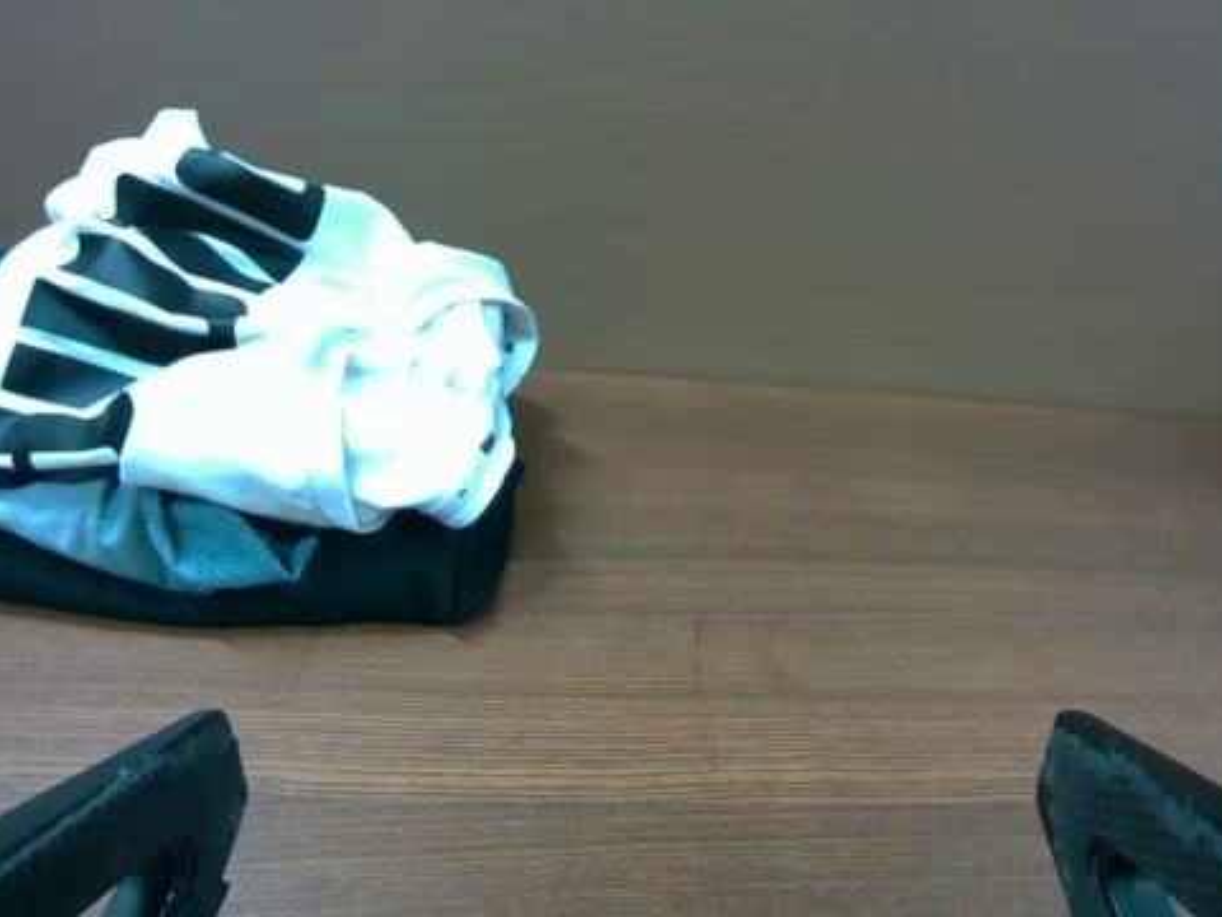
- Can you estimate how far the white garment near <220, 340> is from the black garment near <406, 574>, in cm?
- ~12.4 centimetres
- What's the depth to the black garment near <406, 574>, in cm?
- About 35.1 centimetres.
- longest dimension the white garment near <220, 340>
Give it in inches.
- Probably 9.2 inches.
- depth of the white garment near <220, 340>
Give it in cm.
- About 34.2 centimetres from the camera.
